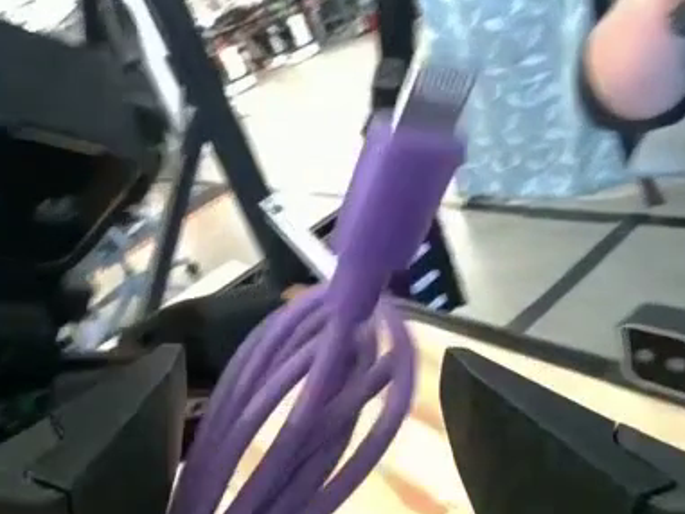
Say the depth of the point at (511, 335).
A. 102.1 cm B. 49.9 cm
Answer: B.
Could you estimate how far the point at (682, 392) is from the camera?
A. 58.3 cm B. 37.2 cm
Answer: B.
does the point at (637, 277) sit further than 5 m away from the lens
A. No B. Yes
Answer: A.
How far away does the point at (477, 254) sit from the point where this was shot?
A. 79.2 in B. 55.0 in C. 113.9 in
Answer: C.
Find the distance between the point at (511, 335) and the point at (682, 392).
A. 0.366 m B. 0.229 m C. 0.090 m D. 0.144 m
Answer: D.
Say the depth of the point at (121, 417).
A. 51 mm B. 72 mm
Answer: B.
